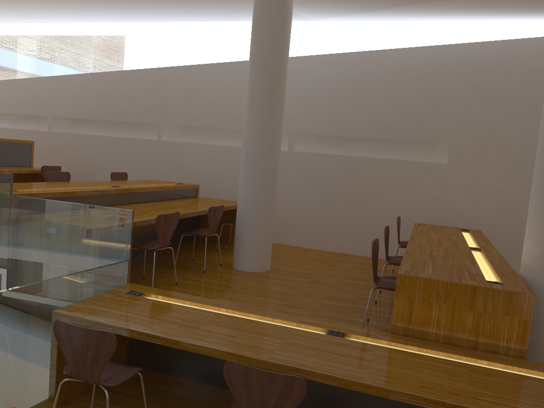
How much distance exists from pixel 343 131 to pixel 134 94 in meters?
3.50

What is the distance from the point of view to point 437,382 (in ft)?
7.50

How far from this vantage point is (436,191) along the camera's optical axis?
624 centimetres

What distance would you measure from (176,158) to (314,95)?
7.84 feet

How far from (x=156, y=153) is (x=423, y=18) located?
4.40 metres

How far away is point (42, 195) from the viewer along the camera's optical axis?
13.2 feet

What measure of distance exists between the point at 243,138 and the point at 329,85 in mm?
2091

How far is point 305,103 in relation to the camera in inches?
265

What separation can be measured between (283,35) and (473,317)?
343cm

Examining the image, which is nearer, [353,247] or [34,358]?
[34,358]

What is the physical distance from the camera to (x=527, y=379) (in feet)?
7.92

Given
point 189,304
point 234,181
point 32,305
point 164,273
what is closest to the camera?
point 32,305

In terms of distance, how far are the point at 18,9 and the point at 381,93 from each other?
5910 mm

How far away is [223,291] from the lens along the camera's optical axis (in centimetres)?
429

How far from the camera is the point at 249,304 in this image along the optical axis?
4.00 meters

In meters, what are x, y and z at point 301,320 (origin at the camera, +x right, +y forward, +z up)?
(0.19, 3.01, -0.74)

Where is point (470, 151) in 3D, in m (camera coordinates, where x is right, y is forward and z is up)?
(2.57, 6.08, 0.68)

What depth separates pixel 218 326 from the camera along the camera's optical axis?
2.78 metres

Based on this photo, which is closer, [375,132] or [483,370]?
[483,370]

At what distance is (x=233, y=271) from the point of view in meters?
5.10

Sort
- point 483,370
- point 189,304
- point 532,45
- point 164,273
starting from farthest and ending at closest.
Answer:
1. point 532,45
2. point 164,273
3. point 189,304
4. point 483,370

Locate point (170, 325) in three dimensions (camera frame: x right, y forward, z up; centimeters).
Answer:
(-59, 273, -70)

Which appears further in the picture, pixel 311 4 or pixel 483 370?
pixel 311 4
